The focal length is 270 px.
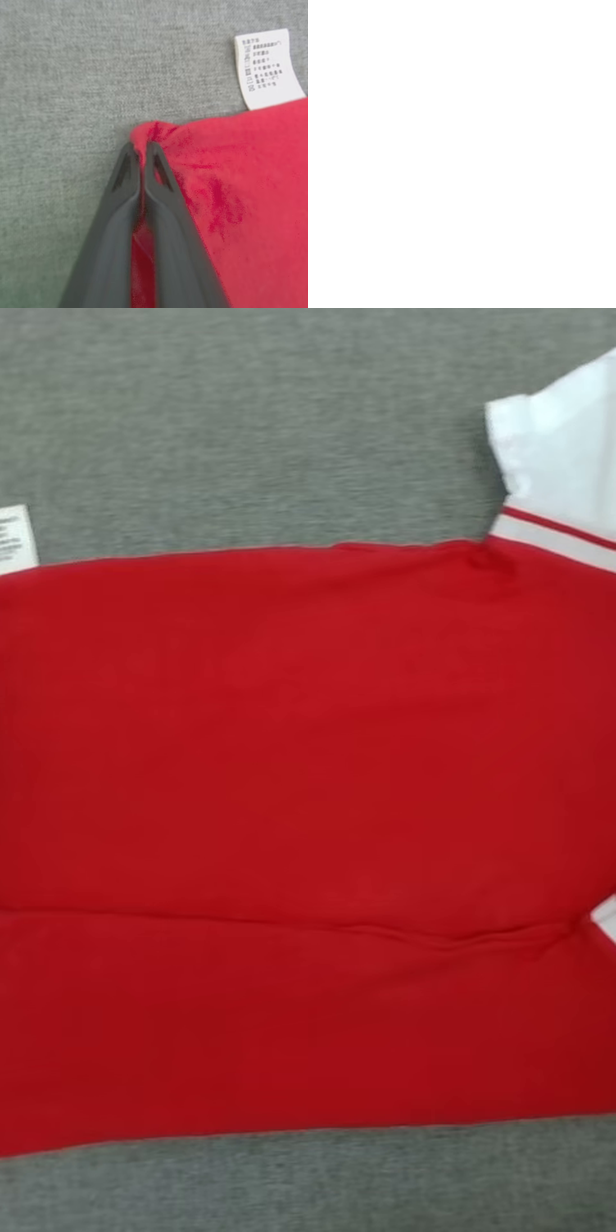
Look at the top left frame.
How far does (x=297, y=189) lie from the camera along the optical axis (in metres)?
0.11

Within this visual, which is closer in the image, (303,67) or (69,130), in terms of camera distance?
(69,130)

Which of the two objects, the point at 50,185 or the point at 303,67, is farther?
the point at 303,67

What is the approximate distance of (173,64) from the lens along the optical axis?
0.10 meters

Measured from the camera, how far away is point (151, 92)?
0.10 meters

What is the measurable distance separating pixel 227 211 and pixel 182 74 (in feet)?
0.18

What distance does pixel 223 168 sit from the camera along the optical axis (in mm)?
102

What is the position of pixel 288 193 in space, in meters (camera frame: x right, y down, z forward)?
(0.052, 0.015, 0.107)

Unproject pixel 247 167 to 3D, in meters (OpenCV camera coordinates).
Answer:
(0.036, 0.005, 0.104)

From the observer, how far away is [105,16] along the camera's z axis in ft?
0.31

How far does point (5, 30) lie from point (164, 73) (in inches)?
2.28

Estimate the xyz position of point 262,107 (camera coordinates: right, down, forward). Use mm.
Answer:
(43, -18, 107)

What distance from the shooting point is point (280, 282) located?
0.10 m

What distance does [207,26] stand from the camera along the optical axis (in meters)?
0.10

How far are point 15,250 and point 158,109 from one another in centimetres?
6.7

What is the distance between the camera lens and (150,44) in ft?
0.32

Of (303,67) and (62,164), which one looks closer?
(62,164)

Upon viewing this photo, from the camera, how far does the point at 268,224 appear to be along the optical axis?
10.4 centimetres

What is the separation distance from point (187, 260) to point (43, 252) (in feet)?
0.17

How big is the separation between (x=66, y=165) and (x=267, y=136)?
0.252 feet

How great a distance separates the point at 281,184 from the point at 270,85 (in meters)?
0.04
